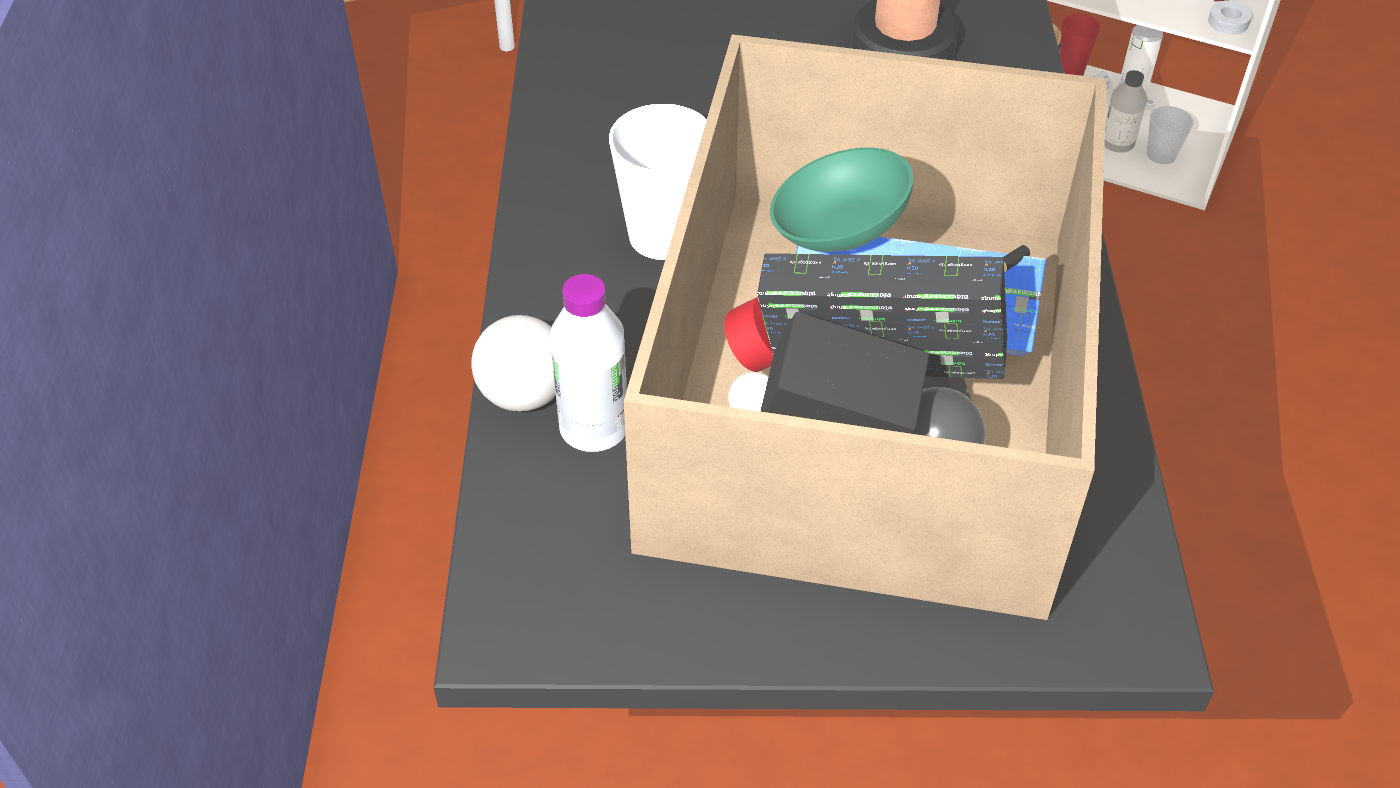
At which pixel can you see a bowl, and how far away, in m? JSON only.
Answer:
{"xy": [843, 199], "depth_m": 1.218}

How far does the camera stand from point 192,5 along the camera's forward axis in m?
1.506

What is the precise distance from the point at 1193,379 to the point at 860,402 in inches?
58.75

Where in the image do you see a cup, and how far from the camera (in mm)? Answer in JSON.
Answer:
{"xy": [651, 189], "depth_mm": 1261}

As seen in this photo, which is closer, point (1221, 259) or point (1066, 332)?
point (1066, 332)

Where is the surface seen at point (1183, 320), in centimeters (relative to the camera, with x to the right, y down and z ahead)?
(76.7, -11.7, 246.9)

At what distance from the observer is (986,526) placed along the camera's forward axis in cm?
103.1

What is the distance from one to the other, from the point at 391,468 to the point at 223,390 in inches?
26.32

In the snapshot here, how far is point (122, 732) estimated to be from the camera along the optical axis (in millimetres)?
1332

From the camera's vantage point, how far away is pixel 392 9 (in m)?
3.007

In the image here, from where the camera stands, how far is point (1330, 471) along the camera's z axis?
2.270 metres

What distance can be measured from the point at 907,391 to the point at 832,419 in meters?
0.054

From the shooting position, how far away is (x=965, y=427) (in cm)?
108.9

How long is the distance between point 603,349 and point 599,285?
1.86 inches

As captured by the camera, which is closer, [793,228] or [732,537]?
[732,537]

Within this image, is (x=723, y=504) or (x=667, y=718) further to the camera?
(x=667, y=718)

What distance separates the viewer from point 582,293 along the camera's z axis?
109.7 cm

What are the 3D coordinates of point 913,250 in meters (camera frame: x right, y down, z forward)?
(0.164, -0.110, 1.196)

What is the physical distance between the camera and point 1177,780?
1.947m
